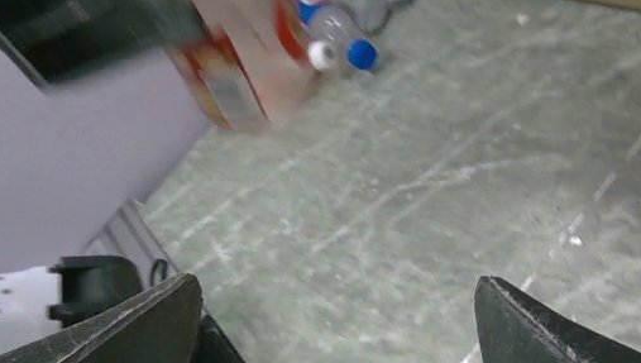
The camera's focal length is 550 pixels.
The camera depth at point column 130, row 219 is 0.754 meters.
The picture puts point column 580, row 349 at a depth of 0.086 meters.
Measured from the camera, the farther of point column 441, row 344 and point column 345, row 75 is point column 345, row 75.
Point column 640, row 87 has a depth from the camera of 0.432 meters.
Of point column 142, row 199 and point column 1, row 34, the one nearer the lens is point column 1, row 34.
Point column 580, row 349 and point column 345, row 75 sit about 0.596 meters from each other.
